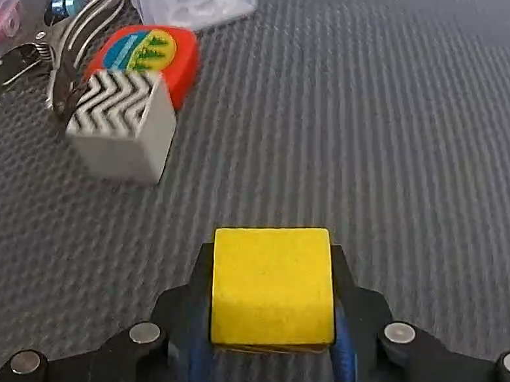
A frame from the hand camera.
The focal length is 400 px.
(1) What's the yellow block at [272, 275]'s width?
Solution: Something like 3 centimeters.
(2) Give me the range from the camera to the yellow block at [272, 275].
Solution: Approximately 10 centimeters.
